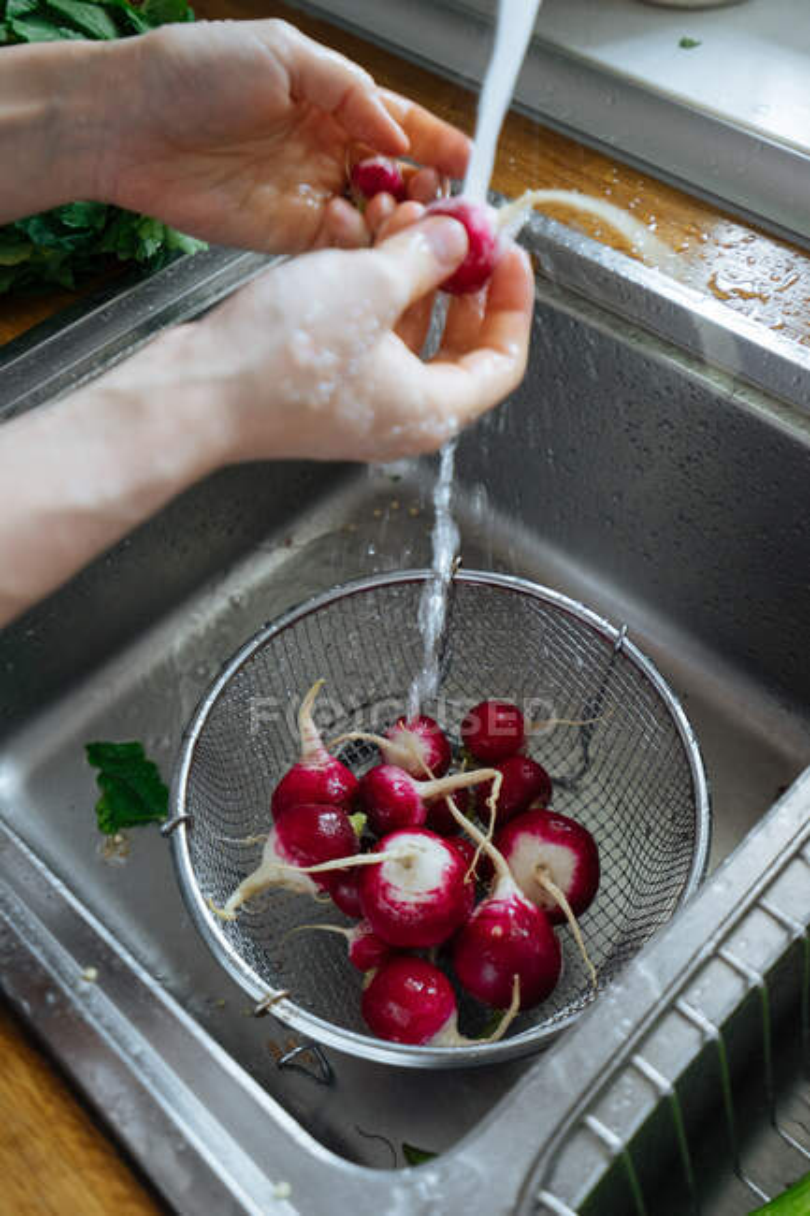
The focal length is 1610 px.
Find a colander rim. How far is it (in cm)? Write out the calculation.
Pixel: (287, 1003)
Endpoints: (238, 981), (627, 636)
Size in pixels = √((627 − 238)² + (981 − 636)²) = 520 px
Physical size ≈ 19.3 cm
Distance from the camera = focal length × physical size / size in pixels = 1610 × 19.3 / 520 = 59.8 cm
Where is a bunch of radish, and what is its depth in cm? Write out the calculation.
Pixel: (433, 868)
Endpoints: (302, 741), (593, 981)
Size in pixels = √((593 − 302)² + (981 − 741)²) = 377 px
Physical size ≈ 15.3 cm
Distance from the camera = focal length × physical size / size in pixels = 1610 × 15.3 / 377 = 65.3 cm
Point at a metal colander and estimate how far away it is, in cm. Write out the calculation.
Pixel: (367, 694)
Endpoints: (176, 825), (696, 743)
Size in pixels = √((696 − 176)² + (825 − 743)²) = 526 px
Physical size ≈ 23.7 cm
Distance from the camera = focal length × physical size / size in pixels = 1610 × 23.7 / 526 = 72.5 cm
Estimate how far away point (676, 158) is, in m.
0.798
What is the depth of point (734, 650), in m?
0.774
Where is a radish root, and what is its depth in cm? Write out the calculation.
Pixel: (569, 919)
Endpoints: (541, 867), (597, 988)
Size in pixels = √((597 − 541)² + (988 − 867)²) = 133 px
Physical size ≈ 5.4 cm
Distance from the camera = focal length × physical size / size in pixels = 1610 × 5.4 / 133 = 65.4 cm
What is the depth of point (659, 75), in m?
0.813
